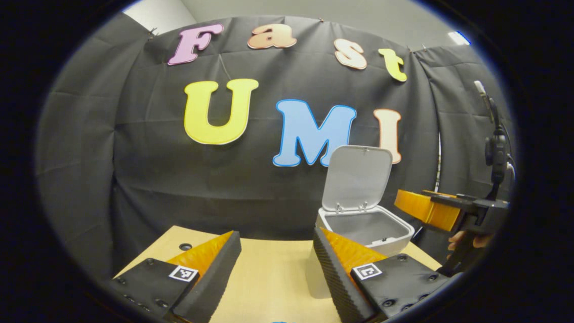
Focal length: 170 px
Question: Estimate the distance from the camera to the spot at pixel (231,212). (Unit: m)
Answer: 0.702

Question: Estimate the distance from the camera to the spot at pixel (303,91). (Unit: m)
Answer: 0.692

Question: what depth is the spot at pixel (295,281) at
(Unit: m)
Answer: 0.398

Question: How far from the camera would you say the spot at pixel (319,150) is? (Unit: m)
Answer: 0.717

Question: How far back from the lens is the spot at pixel (170,145)? (Unit: m)
Answer: 0.635

Question: Find the distance between the spot at pixel (236,148) and the camera. (Unit: m)
Answer: 0.681

Question: Distance of the spot at pixel (391,124) from the lens? (Unit: m)
Answer: 0.748

Question: How far is the spot at pixel (170,145) to the spot at pixel (319,150)? (Unit: m)
Answer: 0.711

